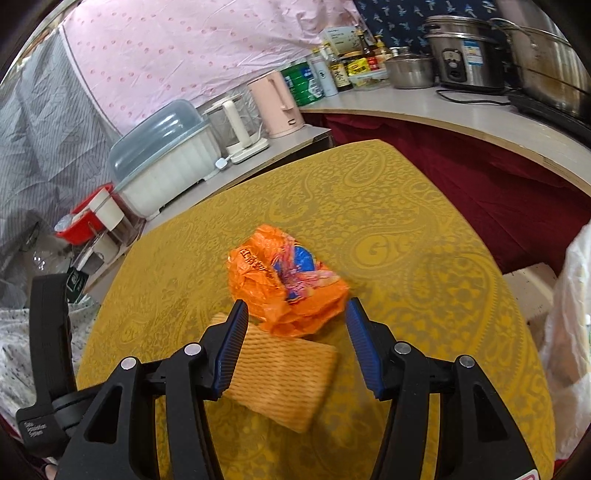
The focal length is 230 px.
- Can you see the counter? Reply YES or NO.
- YES
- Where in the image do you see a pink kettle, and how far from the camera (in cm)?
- (277, 105), 68.0 cm
